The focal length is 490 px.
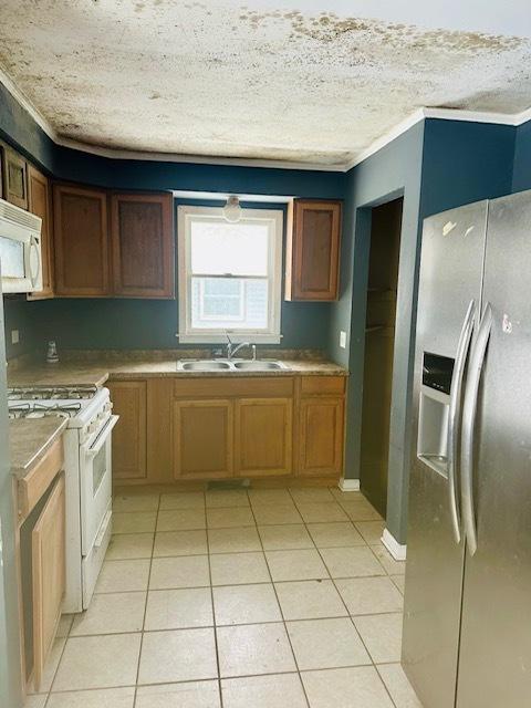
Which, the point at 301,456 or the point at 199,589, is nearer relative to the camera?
the point at 199,589

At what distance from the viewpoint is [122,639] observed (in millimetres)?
2096

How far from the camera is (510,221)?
4.19 feet

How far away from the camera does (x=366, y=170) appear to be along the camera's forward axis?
3326mm

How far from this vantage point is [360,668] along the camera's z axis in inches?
76.8

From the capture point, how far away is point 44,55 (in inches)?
78.8

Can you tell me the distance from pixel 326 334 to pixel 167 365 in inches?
54.5

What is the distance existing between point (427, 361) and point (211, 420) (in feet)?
6.98

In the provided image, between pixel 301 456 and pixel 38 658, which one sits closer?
pixel 38 658

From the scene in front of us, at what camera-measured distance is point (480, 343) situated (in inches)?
52.7

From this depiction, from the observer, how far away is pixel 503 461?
1.26 m

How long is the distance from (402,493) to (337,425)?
1.00m

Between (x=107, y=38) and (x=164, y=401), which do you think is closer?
(x=107, y=38)

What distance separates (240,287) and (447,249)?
2686 mm

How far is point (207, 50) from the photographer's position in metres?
1.90

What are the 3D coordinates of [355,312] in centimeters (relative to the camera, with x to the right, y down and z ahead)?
(66, -30, 360)

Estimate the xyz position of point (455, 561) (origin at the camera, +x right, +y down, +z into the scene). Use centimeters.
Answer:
(58, 64, 151)

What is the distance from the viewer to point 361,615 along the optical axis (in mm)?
2279

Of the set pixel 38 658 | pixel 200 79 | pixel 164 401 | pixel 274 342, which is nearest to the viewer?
pixel 38 658

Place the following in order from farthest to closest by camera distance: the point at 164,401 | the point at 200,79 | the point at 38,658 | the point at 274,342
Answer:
the point at 274,342
the point at 164,401
the point at 200,79
the point at 38,658

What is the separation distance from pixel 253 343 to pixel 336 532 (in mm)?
1707

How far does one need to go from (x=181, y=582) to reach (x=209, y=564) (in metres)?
0.21

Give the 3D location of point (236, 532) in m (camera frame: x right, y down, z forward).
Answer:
(-0.18, 1.11, 3.05)
